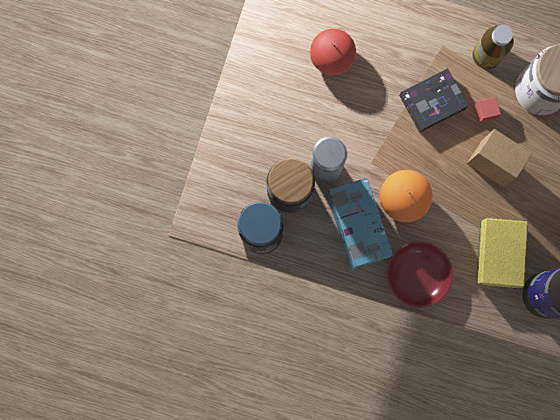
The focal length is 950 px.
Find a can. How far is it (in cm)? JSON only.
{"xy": [328, 159], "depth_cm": 144.2}
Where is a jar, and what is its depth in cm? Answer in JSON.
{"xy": [261, 227], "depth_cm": 141.0}
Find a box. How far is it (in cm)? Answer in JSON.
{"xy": [500, 158], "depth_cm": 148.2}
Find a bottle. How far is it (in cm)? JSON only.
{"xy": [493, 46], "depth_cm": 150.5}
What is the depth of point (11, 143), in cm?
243.5
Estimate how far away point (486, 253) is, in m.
1.520
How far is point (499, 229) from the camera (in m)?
1.524
